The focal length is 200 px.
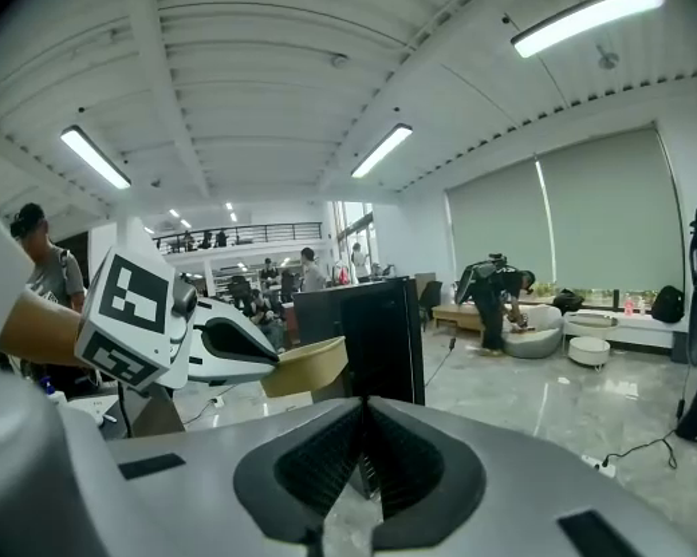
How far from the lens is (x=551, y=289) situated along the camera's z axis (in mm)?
2105

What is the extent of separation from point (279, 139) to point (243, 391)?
303.9cm

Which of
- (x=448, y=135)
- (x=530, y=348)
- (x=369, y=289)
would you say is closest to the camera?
(x=369, y=289)

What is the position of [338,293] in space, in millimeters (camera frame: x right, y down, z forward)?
(-34, 51, 678)

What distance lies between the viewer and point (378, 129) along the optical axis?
228.3cm

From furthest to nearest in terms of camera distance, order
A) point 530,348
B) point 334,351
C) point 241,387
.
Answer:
point 241,387
point 530,348
point 334,351

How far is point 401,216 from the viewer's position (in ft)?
14.94

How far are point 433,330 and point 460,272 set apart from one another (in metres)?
1.21

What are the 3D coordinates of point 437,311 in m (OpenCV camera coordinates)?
(1.486, 0.534, 3.156)

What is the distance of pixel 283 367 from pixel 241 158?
3227mm

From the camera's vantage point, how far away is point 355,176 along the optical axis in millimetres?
2892

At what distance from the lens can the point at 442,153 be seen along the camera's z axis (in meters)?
2.89

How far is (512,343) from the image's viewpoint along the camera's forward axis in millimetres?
1825

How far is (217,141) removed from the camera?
202.1cm

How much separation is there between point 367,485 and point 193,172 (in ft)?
11.84

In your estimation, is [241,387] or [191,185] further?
[191,185]

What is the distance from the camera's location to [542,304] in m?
2.03

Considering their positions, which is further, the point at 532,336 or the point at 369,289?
the point at 532,336

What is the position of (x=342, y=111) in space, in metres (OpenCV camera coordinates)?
(-0.095, -1.878, 1.968)

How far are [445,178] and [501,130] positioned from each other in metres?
1.31

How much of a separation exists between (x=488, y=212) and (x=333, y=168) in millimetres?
2611

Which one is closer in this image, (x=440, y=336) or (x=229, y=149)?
(x=229, y=149)

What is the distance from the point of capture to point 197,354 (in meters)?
0.16
